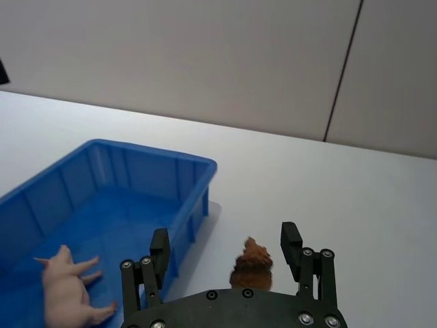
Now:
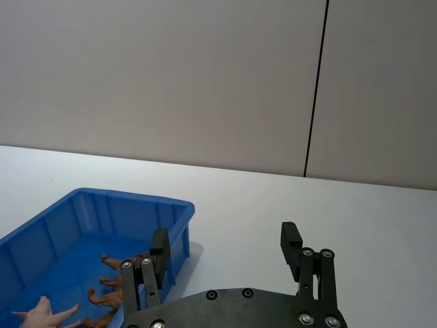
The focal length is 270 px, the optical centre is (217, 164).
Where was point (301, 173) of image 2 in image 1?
[321, 138]
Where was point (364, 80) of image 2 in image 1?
[409, 37]
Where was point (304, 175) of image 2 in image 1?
[324, 139]
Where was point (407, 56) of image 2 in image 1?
out of view
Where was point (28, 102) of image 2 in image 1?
[34, 45]
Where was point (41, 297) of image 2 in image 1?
[62, 246]
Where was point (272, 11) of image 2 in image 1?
out of view
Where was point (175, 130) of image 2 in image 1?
[191, 84]
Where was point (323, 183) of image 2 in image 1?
[346, 149]
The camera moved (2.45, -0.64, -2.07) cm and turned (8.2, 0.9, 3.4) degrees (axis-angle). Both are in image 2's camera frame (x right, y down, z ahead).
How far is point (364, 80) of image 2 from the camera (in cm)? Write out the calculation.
Match in image 1: (409, 37)
Lens distortion: small
With the camera's turn undone = (409, 37) rotated by (-8.2, -0.9, -3.4) degrees = (386, 72)
Parallax in x = 386 - 364 = 22 px
Pixels from centre = 386 - 217 = 169 px
Depth = (focal length · move right - pixels from centre · move ahead) / parallax = (270 · 2.45 - 169 · (-2.07)) / 22 = (661.5 - (-349.83)) / 22 = 1011.33 / 22 = 46.0 cm
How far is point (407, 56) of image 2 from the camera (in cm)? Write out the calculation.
Match in image 1: out of view, so can't triangulate
Estimated depth ≈ 42.7 cm
